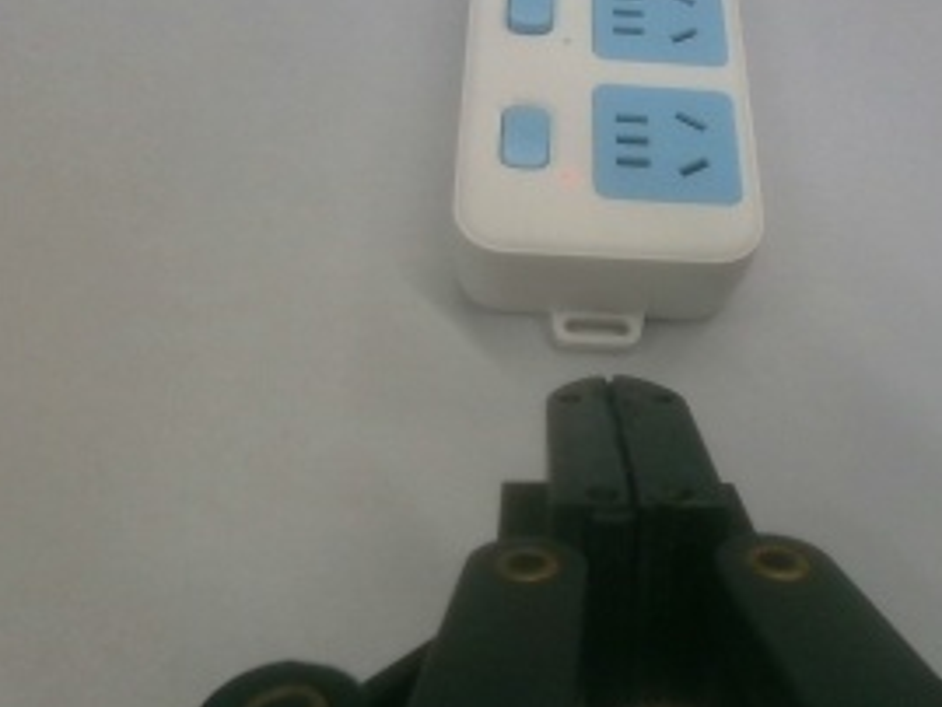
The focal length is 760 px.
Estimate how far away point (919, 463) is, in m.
0.18
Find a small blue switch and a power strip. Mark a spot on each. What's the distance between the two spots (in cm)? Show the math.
Small blue switch: at (530, 19), depth ≈ 19.2 cm
Power strip: at (607, 173), depth ≈ 17.5 cm
Gap in the image plane ≈ 4.7 cm
Depth gap = 19.2 - 17.5 = 1.7 cm
Distance = √(gap in the image plane² + depth gap²) = √(4.7² + 1.7²) = 5.0 cm
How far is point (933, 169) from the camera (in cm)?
22.1
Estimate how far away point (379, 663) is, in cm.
15.7
